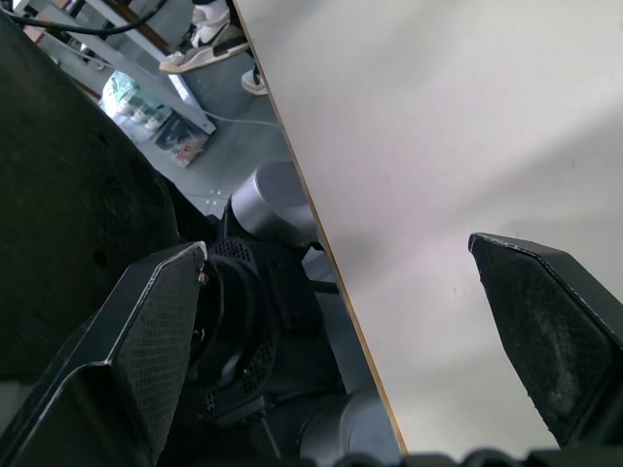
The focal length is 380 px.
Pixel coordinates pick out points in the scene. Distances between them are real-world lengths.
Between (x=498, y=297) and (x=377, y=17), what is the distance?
17.3 centimetres

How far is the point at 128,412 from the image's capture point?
0.204ft

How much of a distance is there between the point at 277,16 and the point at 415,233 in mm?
196

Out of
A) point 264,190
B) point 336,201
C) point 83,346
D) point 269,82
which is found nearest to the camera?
point 83,346

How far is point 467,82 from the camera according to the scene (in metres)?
0.160

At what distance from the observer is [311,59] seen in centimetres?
22.2

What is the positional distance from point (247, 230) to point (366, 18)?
213 mm

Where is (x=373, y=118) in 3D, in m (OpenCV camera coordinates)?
(0.027, -0.053, 0.180)

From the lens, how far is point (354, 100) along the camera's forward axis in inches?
7.54

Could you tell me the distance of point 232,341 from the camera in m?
0.254

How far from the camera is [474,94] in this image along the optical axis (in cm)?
15.5

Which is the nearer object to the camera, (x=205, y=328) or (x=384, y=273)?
(x=384, y=273)

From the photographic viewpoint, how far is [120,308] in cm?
6.7

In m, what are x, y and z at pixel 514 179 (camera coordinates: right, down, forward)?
(0.069, -0.018, 0.134)

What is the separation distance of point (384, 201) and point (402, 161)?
0.064 ft

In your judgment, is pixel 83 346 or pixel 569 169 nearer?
pixel 83 346

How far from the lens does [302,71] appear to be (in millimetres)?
223

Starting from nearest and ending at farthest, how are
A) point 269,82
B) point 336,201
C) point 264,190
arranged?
point 336,201 < point 269,82 < point 264,190

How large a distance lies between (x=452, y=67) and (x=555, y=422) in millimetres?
144

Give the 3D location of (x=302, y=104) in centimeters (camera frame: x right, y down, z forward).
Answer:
(-0.8, -7.1, 21.3)

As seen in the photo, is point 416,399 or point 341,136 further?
point 341,136

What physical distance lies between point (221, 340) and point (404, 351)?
0.149 meters

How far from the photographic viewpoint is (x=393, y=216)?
0.156 metres
